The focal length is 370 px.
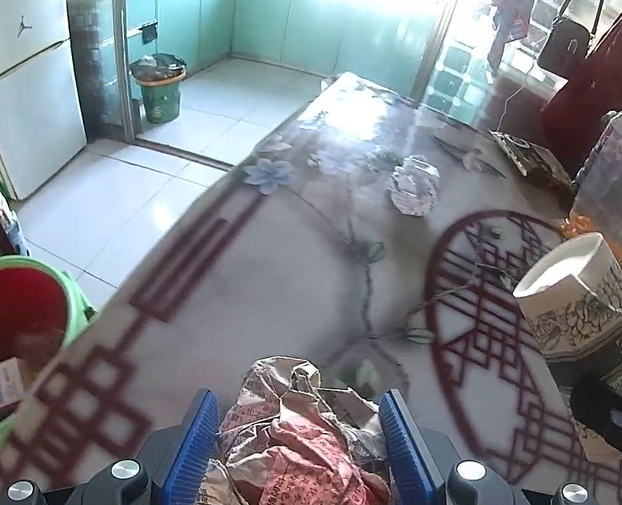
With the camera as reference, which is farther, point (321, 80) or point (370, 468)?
point (321, 80)

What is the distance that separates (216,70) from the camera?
7.891ft

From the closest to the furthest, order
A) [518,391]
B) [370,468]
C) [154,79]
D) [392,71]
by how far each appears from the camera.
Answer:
[370,468]
[518,391]
[154,79]
[392,71]

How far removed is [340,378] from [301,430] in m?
0.182

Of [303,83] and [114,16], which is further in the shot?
[303,83]

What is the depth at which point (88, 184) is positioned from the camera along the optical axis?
4.691ft

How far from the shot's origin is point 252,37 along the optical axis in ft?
8.123

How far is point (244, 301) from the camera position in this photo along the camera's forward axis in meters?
0.298

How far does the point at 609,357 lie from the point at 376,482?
0.102m

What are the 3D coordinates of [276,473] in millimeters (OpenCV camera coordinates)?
(-8, 54, 80)

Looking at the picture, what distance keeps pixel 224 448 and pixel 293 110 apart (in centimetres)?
219.4

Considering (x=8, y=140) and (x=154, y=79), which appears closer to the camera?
(x=8, y=140)

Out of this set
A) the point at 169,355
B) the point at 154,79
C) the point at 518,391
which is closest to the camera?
the point at 169,355

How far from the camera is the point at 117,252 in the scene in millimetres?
1214

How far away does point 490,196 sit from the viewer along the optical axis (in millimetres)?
486

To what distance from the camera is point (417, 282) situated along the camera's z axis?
0.346m

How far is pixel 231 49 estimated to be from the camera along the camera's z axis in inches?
101.95

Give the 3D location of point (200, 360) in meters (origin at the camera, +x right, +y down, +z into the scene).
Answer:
(-0.082, 0.078, 0.257)

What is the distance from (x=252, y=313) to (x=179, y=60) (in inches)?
75.21

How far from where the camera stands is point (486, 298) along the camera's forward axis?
0.352 metres

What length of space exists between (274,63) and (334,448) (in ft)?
9.650

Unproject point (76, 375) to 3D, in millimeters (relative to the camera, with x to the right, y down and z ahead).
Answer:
(-176, 86, 227)

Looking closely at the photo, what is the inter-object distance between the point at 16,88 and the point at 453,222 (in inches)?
62.92
